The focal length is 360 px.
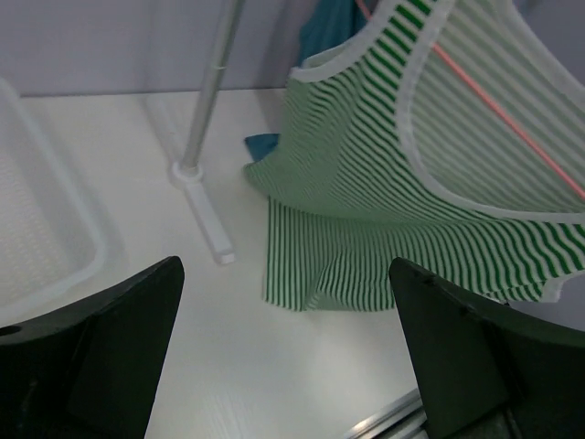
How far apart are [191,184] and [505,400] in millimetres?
603

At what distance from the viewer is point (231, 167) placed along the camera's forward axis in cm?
69.3

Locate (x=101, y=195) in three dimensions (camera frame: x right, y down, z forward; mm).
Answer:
(-313, -45, 575)

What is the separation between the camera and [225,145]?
0.714 meters

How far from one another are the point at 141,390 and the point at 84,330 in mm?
40

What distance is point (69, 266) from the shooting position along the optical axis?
493 mm

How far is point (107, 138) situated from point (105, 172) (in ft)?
0.242

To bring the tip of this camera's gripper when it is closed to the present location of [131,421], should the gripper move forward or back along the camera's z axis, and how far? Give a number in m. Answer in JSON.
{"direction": "back", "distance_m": 0.048}

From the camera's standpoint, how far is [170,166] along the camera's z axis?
24.61 inches

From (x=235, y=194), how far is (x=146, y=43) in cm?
30.5

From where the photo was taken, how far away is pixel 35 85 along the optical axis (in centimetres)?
60.5

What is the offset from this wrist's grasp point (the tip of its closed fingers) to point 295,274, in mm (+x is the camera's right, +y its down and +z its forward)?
(5, 71, 470)

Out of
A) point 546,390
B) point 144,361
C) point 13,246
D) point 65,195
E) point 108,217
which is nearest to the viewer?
point 546,390

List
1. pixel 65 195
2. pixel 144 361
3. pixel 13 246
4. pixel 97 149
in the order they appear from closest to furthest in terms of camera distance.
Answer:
pixel 144 361 → pixel 65 195 → pixel 13 246 → pixel 97 149

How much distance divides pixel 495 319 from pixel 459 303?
1.2cm

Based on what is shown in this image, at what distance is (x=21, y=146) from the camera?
0.507 m

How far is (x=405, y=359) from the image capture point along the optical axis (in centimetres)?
62.6

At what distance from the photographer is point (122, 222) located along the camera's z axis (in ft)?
1.857

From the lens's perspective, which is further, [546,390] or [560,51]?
[560,51]

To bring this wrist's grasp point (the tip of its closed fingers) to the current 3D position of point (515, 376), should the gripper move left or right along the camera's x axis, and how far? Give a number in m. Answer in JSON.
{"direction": "right", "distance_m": 0.045}

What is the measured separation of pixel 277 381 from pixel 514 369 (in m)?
0.513

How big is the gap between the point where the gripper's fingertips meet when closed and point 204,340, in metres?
0.425

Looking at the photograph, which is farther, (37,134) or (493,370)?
(37,134)

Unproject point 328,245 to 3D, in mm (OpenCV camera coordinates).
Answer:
(58, 38, 592)

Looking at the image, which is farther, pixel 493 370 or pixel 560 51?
pixel 560 51

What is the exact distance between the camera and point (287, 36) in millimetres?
731

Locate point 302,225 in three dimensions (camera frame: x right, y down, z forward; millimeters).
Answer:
(15, 5, 643)
